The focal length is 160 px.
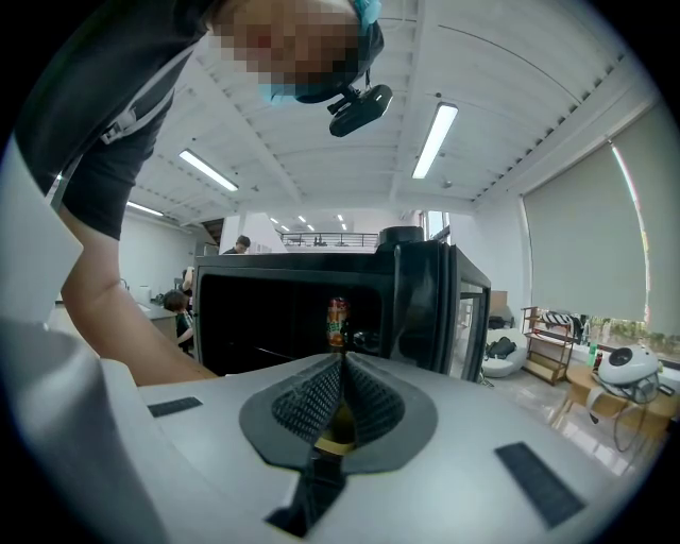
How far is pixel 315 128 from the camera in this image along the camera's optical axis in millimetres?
1949

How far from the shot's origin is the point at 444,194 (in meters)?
3.38

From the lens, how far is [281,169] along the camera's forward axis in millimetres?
2840

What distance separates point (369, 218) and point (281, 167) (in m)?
3.17

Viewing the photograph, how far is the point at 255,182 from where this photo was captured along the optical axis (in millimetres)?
3286

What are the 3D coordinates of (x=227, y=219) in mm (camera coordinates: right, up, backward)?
(-3594, 1669, -4296)

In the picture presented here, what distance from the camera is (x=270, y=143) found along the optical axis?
7.248ft

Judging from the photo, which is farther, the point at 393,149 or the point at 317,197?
the point at 317,197

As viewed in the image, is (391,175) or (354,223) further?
(354,223)

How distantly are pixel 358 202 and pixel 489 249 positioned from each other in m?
3.29

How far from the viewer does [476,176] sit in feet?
8.02

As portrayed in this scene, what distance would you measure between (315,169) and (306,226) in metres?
2.32

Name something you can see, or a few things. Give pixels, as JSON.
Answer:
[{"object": "small red-labelled upright container", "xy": [336, 321]}]

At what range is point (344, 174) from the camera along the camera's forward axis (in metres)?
3.13

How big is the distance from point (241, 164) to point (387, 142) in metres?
2.87

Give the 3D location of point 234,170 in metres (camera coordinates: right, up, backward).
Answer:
(-2.368, 2.248, -2.781)

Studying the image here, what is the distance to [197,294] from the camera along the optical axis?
0.30m

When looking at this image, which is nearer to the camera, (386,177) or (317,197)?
(386,177)
